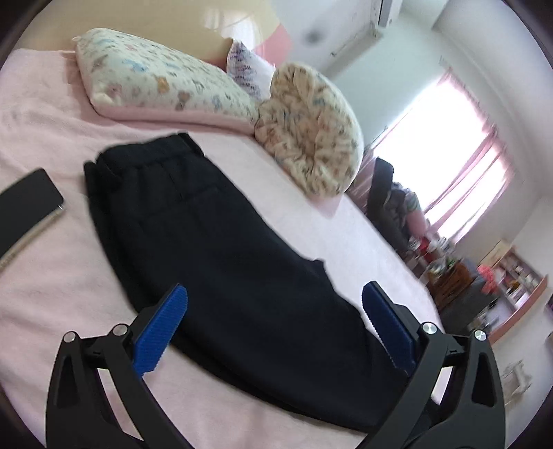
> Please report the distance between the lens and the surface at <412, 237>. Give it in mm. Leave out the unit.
1721
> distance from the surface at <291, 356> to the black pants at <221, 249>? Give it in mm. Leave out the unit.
144
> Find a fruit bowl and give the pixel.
Not in this picture
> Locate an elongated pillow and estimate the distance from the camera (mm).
<166, 86>, 287 mm
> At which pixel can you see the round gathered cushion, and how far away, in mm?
<311, 137>, 699 mm
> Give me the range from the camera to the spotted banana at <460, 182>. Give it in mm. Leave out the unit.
Not in view
